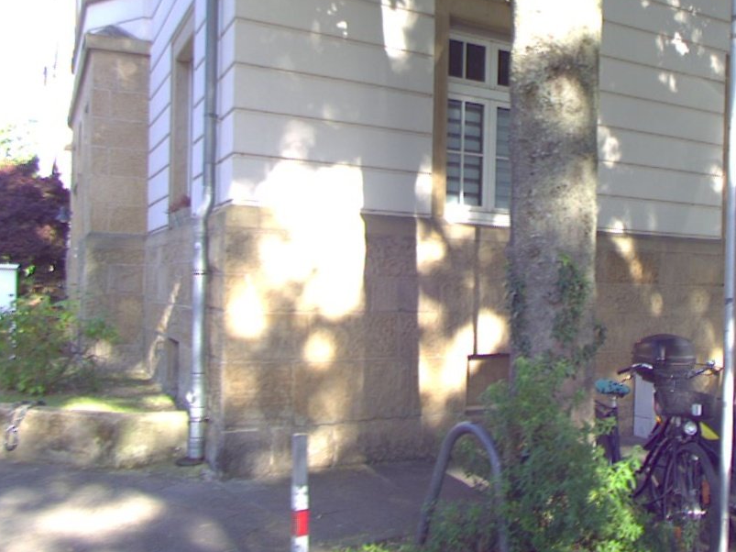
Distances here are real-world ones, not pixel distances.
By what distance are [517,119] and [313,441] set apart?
335 centimetres

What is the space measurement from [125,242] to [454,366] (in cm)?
546

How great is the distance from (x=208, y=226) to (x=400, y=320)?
5.57ft

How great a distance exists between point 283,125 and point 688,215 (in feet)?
15.2

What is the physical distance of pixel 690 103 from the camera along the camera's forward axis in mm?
9352

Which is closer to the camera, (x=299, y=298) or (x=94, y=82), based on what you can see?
(x=299, y=298)

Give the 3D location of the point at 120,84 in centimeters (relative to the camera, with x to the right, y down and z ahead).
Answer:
(-305, -227, 1169)

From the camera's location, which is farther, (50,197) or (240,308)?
(50,197)

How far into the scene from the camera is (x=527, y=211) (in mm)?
4767

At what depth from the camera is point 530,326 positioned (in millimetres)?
4770

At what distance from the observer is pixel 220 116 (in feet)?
24.4

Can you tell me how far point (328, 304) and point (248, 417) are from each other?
1.05 metres

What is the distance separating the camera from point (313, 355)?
23.6 ft

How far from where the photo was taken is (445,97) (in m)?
7.87

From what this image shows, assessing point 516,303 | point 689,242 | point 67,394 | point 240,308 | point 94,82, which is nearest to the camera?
point 516,303

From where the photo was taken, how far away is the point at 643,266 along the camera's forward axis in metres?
8.93

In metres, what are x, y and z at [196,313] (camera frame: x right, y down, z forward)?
(-1.32, 0.28, 7.26)

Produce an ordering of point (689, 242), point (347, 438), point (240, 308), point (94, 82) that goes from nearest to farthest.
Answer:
point (240, 308)
point (347, 438)
point (689, 242)
point (94, 82)

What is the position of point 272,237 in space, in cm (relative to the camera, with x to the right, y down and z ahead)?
(-71, -28, 702)

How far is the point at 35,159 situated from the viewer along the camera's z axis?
2171cm

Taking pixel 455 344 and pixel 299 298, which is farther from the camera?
pixel 455 344

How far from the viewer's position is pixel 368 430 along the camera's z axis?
24.4 ft

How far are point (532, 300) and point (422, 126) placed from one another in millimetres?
3258
